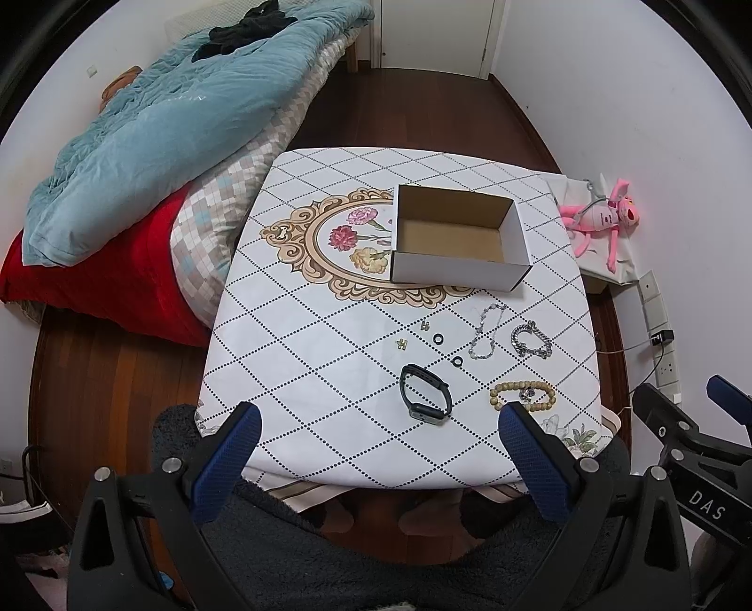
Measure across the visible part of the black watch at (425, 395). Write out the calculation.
Physical span ~ 7.1 cm
Edge pixels: (399, 383), (452, 409)
Span in pixels = sqrt((452 - 399)**2 + (409 - 383)**2) = 59 px
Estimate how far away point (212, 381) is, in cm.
33.1
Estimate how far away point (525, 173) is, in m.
0.489
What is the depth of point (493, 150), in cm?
119.0
